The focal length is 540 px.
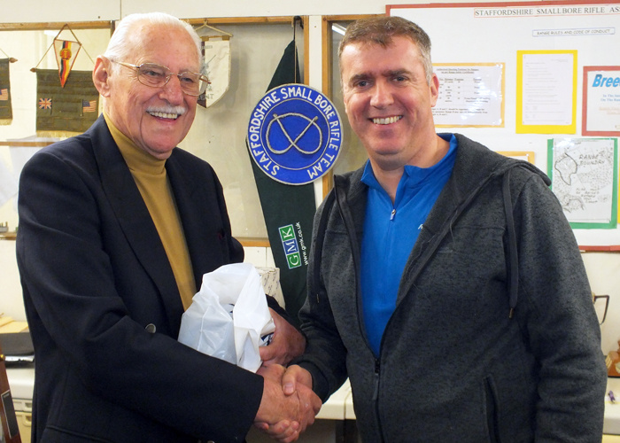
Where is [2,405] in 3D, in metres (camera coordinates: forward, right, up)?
(1.51, -0.86, -0.51)

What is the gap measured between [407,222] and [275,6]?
5.18 feet

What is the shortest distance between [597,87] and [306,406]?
1.80 m

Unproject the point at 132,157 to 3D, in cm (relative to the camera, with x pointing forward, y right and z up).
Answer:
(127, -42, 15)

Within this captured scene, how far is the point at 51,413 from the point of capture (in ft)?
3.57

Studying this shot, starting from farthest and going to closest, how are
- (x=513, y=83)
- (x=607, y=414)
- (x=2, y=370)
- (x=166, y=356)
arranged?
(x=513, y=83) > (x=607, y=414) > (x=2, y=370) > (x=166, y=356)

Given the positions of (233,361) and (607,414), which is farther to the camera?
(607,414)

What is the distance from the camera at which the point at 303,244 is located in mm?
2453

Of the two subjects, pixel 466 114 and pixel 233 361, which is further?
pixel 466 114

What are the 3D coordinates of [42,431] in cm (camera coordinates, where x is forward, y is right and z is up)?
(112, -56, -44)

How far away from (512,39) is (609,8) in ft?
1.30

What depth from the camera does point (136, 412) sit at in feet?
3.71

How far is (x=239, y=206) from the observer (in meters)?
2.59

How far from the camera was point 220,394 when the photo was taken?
1.12 meters

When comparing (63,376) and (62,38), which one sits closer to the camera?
(63,376)

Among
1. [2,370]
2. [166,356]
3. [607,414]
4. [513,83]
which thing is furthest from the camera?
[513,83]

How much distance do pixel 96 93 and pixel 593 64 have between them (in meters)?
2.23

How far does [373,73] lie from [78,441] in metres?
0.99

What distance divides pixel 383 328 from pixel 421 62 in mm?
612

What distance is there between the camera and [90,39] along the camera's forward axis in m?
2.56

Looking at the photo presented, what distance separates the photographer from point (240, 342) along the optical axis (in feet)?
3.98

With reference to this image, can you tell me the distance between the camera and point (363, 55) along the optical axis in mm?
1220

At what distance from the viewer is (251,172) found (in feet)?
8.45
